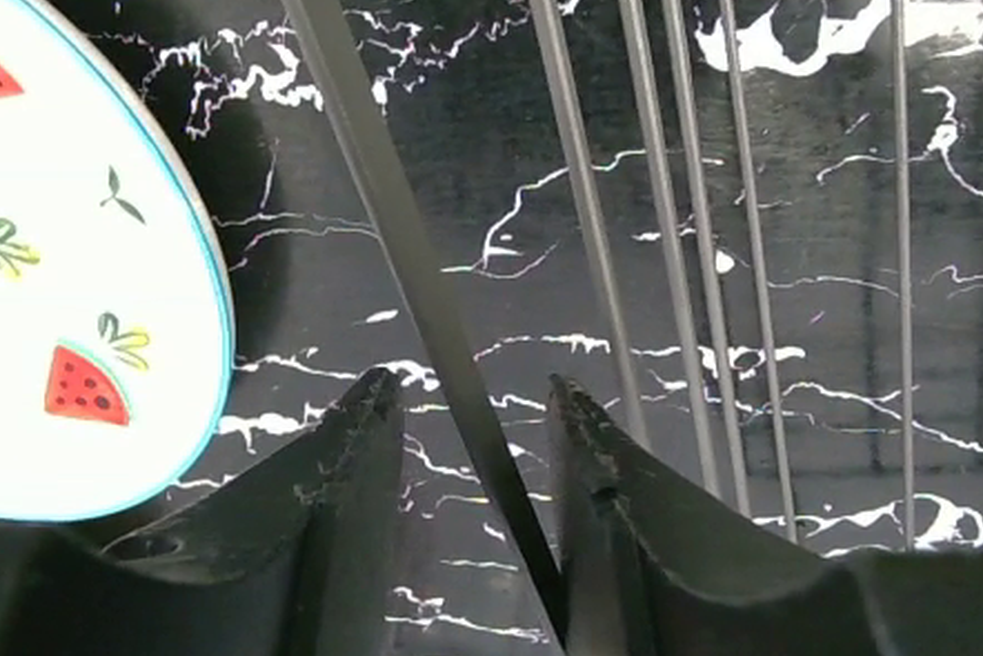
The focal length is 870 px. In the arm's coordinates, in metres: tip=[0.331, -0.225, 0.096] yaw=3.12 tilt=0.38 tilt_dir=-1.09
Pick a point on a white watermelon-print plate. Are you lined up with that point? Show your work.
White watermelon-print plate: pixel (3, 323)
Going straight down, the gripper lands at: (542, 189)
Offset right in the picture: about -0.165 m
Offset up in the picture: about -0.058 m
Picture right, in the arm's axes = (cos(yaw), sin(yaw)) = (cos(3.12), sin(3.12)) = (-1.000, 0.022)
Picture up, in the arm's axes = (-sin(yaw), cos(yaw)) = (-0.022, -1.000)
Move = offset right * picture right + offset up * picture up = -0.165 * (-1.000, 0.022) + (-0.058) * (-0.022, -1.000) = (0.166, 0.054) m
New position = tip + move = (0.331, -0.225) + (0.166, 0.054) = (0.497, -0.171) m
Length of the move = sqrt(0.166^2 + 0.054^2) = 0.175 m
Lined up (within 0.02 m)? 0.175 >= 0.02, so no
